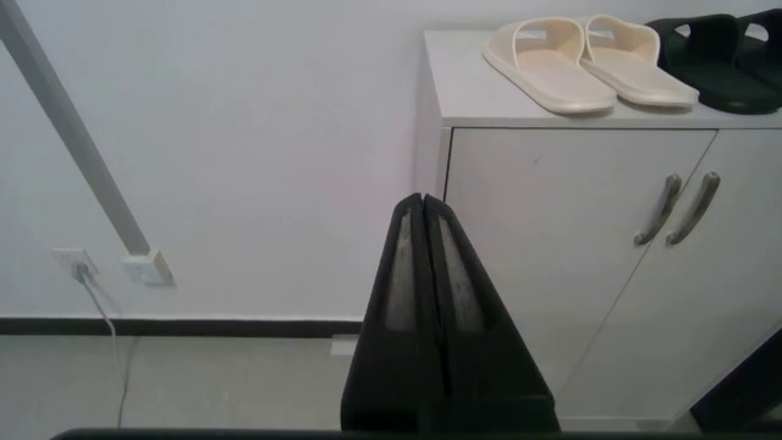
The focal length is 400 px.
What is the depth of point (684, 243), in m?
0.42
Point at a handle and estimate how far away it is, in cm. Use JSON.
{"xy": [712, 179], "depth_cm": 36.1}
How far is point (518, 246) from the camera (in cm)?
41.7
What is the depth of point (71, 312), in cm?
89.6
